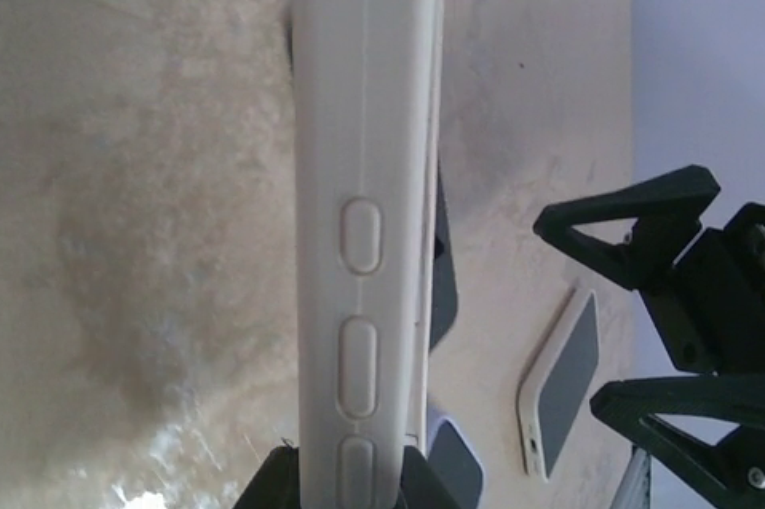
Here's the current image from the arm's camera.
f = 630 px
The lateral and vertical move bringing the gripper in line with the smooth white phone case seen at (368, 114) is zero centimetres right and six centimetres up.
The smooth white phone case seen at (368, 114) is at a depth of six centimetres.
